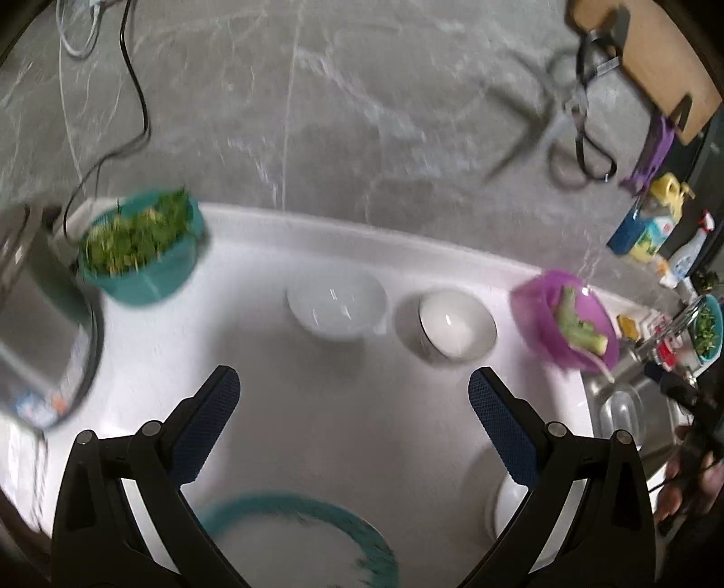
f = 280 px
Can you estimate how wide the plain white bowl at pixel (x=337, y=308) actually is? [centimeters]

Best guess: 13.1 centimeters.

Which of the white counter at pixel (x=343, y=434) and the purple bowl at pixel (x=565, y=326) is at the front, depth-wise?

The white counter is nearer the lens.

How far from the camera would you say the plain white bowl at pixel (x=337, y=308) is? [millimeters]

362 millimeters, roughly.

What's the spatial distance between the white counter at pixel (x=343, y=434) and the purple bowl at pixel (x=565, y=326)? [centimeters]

Straight line: 35.7 centimeters.

